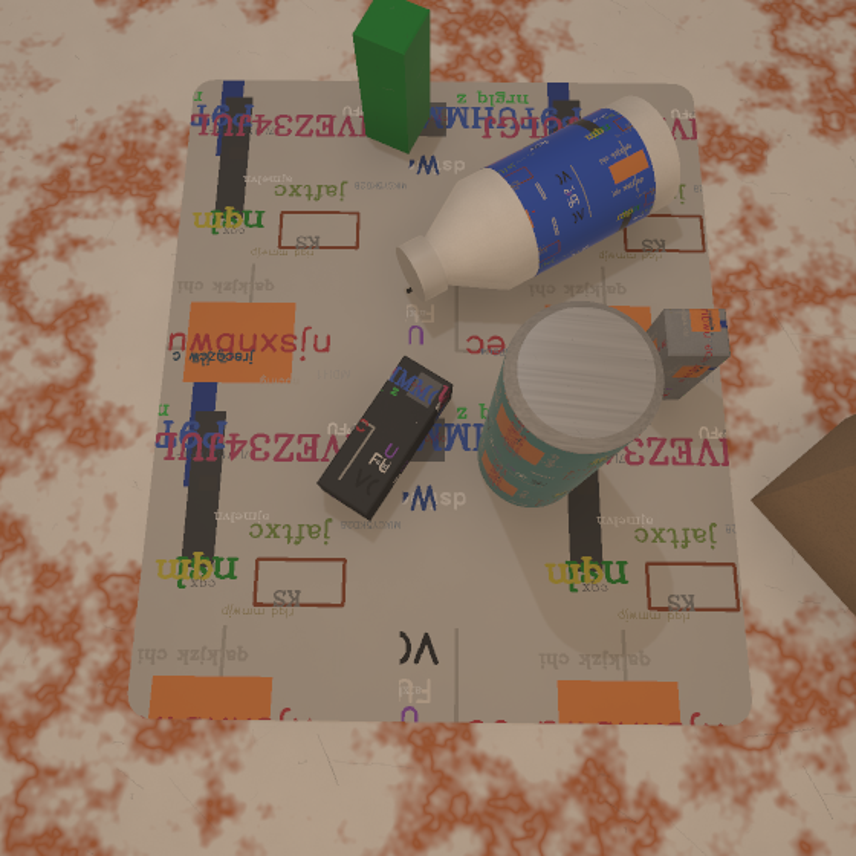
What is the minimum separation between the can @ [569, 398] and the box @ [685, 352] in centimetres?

Approx. 3.3 centimetres

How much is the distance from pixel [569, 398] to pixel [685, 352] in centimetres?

Approx. 10.2 centimetres

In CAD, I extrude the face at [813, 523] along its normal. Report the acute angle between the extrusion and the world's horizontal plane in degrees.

Approx. 0°

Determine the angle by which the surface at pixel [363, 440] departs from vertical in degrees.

Approx. 90°

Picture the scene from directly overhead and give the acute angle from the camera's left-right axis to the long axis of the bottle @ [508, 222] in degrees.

Approx. 30°

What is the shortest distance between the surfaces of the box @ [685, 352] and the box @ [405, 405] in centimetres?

Approx. 9.1 centimetres

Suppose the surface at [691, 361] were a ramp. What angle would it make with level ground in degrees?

Approx. 88°

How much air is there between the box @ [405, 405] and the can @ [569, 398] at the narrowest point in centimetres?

Approx. 2.3 centimetres

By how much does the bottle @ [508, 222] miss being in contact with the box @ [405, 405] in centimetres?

Approx. 2.9 centimetres

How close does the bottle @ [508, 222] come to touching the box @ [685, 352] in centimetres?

Approx. 5.6 centimetres

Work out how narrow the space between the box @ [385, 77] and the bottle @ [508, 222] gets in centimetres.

Approx. 4.9 centimetres

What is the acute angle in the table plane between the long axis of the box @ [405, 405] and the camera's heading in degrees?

Approx. 33°

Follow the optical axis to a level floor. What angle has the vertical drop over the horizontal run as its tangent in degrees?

Approx. 76°

